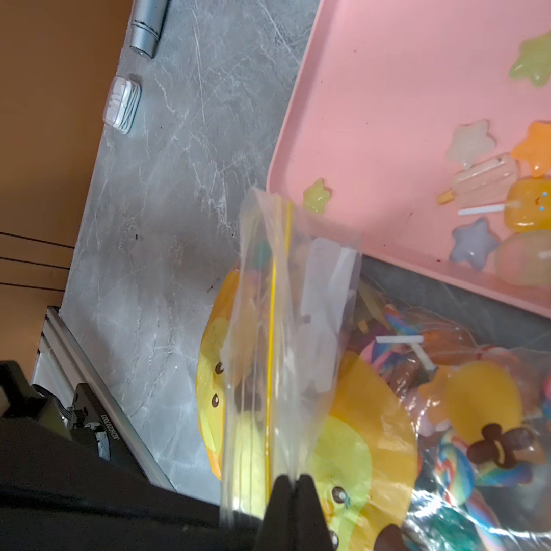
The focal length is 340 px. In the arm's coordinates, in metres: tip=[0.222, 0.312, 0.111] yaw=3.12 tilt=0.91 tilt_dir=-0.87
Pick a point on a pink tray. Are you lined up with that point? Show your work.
Pink tray: pixel (404, 67)
Spot straight below the gripper: (392, 451)
Offset right in the picture ≈ 0.002 m
Offset up in the picture ≈ 0.188 m
Picture right, in the arm's axes = (cos(yaw), sin(yaw)) = (cos(3.12), sin(3.12)) = (-1.000, 0.022)
Picture up, in the arm's axes = (-sin(yaw), cos(yaw)) = (-0.022, -1.000)
Move = offset right * picture right + offset up * picture up = 0.002 * (-1.000, 0.022) + 0.188 * (-0.022, -1.000) = (-0.006, -0.188) m
New position = tip + move = (0.222, 0.312) + (-0.006, -0.188) = (0.216, 0.124) m
Length of the move = sqrt((-0.006)^2 + (-0.188)^2) = 0.188 m
Lined up (within 0.02 m)? 0.188 >= 0.02, so no
